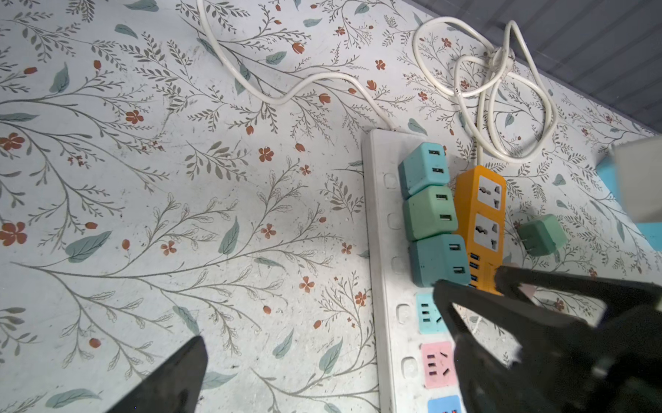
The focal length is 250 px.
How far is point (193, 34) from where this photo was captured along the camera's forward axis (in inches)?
11.24

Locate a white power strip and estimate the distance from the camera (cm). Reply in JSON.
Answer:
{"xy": [376, 230], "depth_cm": 25.7}

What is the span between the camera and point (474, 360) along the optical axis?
8.3 centimetres

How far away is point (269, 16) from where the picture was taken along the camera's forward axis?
1.062 ft

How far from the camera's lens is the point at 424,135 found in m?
0.344

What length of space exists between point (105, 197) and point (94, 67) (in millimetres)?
129

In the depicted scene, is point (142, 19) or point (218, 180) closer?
point (218, 180)

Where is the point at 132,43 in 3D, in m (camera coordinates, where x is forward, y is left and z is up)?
(0.262, 0.210, 0.162)

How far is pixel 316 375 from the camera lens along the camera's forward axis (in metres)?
0.227

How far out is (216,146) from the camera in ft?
0.847

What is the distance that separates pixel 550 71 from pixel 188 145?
669 mm

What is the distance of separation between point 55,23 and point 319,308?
0.372 meters

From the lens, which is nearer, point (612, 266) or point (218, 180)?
point (218, 180)

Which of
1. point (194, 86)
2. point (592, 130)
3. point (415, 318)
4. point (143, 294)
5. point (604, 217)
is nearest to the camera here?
point (143, 294)

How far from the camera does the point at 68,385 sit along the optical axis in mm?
180

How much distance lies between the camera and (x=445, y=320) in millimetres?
162

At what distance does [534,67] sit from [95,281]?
0.679m

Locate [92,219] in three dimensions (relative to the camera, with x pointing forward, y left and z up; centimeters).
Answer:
(21.1, 20.3, -1.1)
